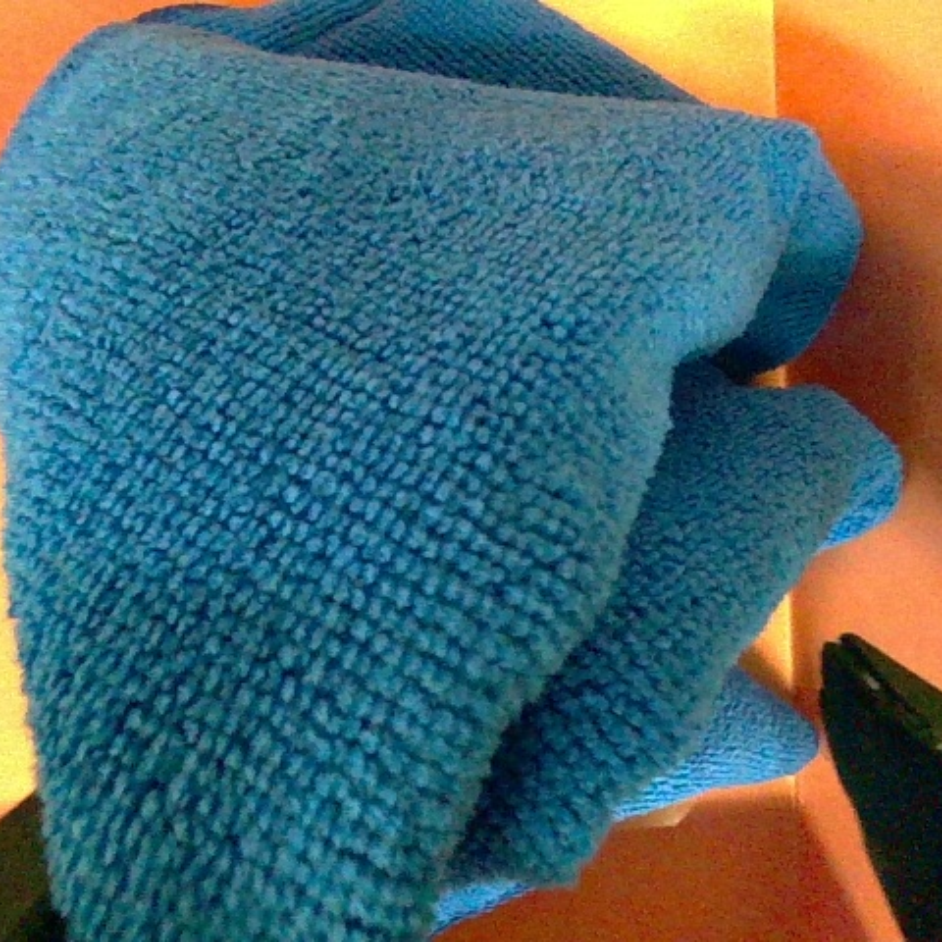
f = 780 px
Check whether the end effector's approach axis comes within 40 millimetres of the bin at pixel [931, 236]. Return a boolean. false
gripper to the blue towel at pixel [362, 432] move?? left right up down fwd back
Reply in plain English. It needs 16 millimetres left, 41 millimetres up and 17 millimetres back.
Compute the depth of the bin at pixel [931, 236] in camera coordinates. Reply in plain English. Its depth is about 135 millimetres.
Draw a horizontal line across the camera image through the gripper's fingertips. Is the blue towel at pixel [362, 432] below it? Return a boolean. False.
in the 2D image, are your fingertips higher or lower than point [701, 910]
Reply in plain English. The fingertips are higher in the 2D image.
